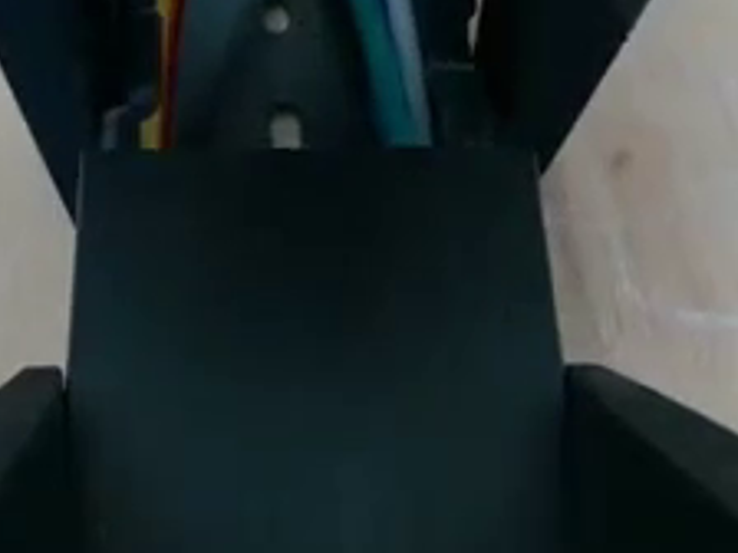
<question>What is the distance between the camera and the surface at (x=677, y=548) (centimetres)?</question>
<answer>about 8.4 centimetres</answer>
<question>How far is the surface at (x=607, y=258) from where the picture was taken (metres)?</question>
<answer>about 0.166 metres</answer>
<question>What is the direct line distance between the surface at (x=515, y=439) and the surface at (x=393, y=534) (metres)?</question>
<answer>about 0.015 metres</answer>
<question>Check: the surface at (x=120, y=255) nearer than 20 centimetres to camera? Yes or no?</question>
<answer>yes</answer>
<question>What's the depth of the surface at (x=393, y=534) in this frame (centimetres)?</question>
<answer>about 9.8 centimetres</answer>
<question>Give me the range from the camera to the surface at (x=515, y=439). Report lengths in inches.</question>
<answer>about 4.0 inches</answer>
